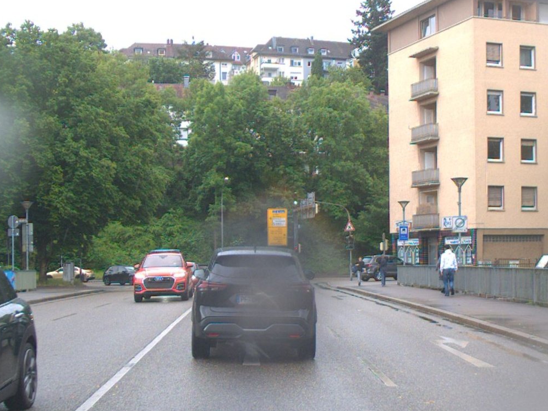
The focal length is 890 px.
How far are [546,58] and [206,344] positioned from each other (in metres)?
50.1

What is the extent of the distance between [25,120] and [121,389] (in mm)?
43935

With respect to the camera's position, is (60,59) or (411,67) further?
(411,67)

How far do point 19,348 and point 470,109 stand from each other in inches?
1988

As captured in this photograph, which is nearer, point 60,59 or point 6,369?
point 6,369

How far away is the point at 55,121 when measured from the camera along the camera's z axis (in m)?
52.6

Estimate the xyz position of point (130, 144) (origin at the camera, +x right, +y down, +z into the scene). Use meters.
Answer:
(-9.61, -3.84, 59.72)

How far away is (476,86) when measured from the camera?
55626mm

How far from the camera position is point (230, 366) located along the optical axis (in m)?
12.0

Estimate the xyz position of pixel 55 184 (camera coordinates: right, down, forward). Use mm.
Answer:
(-12962, -1176, 52753)

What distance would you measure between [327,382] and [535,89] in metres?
50.2

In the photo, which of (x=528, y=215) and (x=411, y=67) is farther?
(x=411, y=67)

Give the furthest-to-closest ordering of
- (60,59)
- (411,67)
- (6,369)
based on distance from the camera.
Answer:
(411,67), (60,59), (6,369)

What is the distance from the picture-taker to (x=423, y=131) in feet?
197

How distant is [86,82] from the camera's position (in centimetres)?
5822

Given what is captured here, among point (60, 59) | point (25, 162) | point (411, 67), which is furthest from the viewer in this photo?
point (411, 67)

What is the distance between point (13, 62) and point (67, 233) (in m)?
10.8

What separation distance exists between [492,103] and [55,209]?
3001cm

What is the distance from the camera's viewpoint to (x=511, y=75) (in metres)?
56.5

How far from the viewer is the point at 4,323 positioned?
787 cm

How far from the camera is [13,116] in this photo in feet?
182

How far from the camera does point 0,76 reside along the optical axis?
52.8 m

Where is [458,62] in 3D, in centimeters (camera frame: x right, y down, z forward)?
(1178, -870, 5723)
